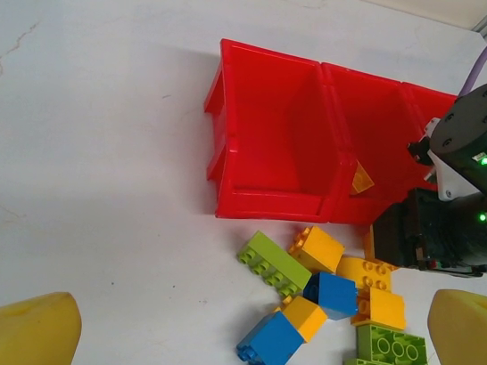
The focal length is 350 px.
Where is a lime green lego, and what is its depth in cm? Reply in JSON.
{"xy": [281, 272], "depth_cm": 30.9}
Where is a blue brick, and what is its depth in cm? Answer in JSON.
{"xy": [274, 340], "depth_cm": 27.7}
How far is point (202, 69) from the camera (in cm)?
44.0
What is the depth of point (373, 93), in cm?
44.3
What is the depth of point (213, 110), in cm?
40.2
